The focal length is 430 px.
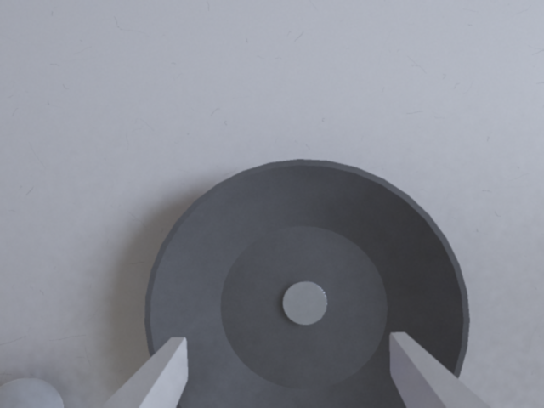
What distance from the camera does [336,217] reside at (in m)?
0.228

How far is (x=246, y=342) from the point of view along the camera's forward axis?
0.240 m

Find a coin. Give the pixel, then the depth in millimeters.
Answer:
(304, 303), 234 millimeters

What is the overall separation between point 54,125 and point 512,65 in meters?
0.250

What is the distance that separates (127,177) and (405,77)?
0.161 metres

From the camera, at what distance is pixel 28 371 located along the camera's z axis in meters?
0.254

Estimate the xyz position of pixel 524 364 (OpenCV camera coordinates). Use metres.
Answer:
(0.138, 0.087, 0.235)

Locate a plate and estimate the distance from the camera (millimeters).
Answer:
(285,245), 235 millimeters

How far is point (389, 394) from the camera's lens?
22.8 cm

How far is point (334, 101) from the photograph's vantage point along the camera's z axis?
23.2 centimetres

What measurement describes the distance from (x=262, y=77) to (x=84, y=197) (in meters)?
0.120

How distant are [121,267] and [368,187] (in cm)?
14.4

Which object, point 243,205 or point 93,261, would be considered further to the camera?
point 93,261

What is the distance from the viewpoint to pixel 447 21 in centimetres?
22.6

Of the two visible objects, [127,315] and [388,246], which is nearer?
[388,246]

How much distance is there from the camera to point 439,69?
22.8cm

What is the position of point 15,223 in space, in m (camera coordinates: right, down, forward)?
(-0.147, 0.011, 0.248)

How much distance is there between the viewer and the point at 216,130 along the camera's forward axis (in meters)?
0.237
